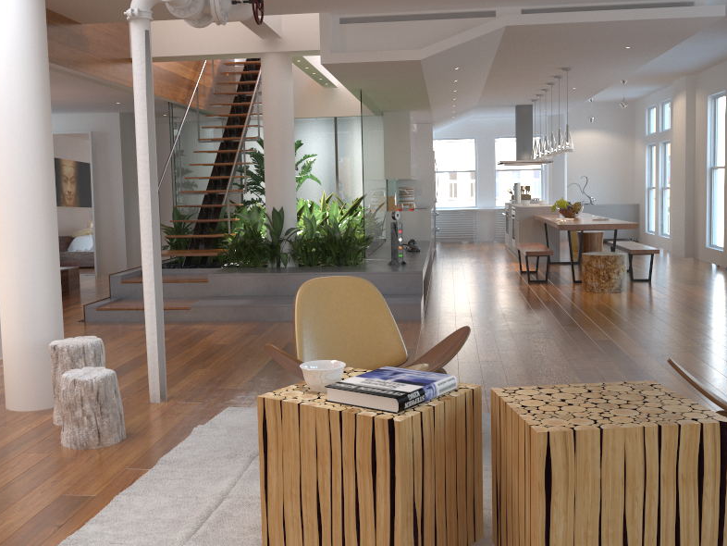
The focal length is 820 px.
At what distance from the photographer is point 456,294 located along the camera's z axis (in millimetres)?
8846

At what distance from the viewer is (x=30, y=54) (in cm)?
436

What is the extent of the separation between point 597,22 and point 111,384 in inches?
204

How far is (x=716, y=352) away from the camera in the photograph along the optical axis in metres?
5.60

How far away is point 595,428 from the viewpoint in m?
2.21

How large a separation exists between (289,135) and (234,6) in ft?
11.7

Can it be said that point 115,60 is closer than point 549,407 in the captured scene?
No

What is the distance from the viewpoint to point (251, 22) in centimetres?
748

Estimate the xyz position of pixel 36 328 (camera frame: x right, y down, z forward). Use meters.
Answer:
(-1.78, 0.30, 4.48)

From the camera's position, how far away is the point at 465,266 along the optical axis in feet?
39.1

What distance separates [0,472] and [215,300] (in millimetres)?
4245

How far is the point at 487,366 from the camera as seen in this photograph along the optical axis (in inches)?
210

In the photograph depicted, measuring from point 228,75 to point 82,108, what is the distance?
2.07 meters

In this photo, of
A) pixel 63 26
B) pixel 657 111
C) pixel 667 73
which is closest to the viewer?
pixel 63 26

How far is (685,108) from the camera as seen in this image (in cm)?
1213

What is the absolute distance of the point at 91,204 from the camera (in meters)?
11.9

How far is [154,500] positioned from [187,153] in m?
8.05

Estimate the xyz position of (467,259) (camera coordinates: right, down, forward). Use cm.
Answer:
(164, -21, 1296)

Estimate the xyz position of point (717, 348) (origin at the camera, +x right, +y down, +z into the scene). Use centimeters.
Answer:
(246, 52, 572)

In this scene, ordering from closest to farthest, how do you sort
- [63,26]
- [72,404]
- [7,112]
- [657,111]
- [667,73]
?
[72,404] < [7,112] < [63,26] < [667,73] < [657,111]

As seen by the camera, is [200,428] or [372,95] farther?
[372,95]

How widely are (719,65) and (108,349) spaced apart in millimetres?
8886

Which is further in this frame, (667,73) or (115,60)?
(667,73)
